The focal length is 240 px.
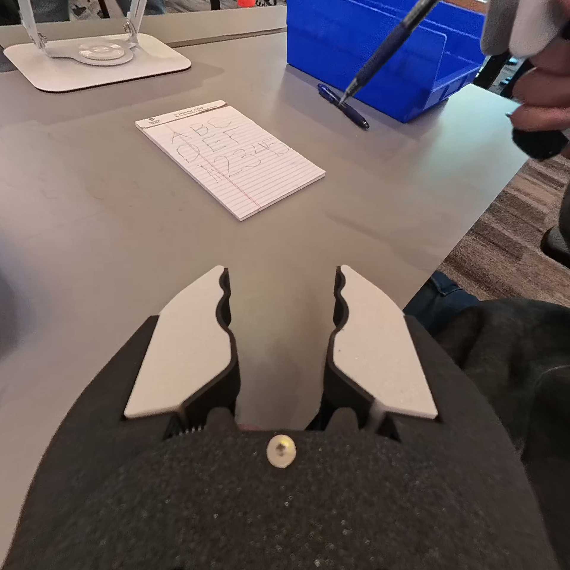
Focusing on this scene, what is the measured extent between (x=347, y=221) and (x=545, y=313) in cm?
28.5

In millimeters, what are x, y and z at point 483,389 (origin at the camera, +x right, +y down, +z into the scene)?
(197, 104, 237)

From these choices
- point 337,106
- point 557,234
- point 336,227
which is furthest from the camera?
point 337,106

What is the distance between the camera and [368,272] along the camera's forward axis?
218 mm

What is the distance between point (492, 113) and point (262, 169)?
480mm

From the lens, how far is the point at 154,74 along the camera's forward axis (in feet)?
1.200

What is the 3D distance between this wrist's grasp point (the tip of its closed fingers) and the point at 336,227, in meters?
0.123

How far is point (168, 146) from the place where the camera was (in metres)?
0.276

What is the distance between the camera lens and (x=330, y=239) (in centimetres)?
23.3

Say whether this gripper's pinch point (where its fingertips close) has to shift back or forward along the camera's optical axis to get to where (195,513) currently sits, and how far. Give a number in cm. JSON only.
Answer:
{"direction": "back", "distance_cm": 10.2}

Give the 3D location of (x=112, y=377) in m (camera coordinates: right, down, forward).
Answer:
(-0.049, 0.026, 0.068)

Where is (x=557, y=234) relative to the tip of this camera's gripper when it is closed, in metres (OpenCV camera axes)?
(0.354, -0.056, 0.167)

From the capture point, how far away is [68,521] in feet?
0.141

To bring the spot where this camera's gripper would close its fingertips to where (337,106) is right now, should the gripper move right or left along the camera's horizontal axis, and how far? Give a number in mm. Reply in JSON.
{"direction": "right", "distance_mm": 85}

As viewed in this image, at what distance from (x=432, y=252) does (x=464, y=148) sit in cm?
24.5

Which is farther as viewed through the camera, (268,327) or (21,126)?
(21,126)

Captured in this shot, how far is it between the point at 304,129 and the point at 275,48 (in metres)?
0.316

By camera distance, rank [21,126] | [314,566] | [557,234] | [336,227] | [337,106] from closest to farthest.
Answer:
[314,566], [336,227], [21,126], [557,234], [337,106]

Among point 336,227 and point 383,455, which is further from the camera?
point 336,227

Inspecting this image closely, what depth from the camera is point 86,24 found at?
441 millimetres

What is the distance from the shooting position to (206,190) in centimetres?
25.0

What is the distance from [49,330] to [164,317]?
0.447 feet

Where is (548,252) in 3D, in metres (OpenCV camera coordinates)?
(0.344, -0.042, 0.312)

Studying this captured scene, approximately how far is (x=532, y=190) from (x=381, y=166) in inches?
84.00

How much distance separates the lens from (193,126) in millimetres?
304

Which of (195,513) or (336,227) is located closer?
(195,513)

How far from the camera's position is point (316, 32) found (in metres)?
0.386
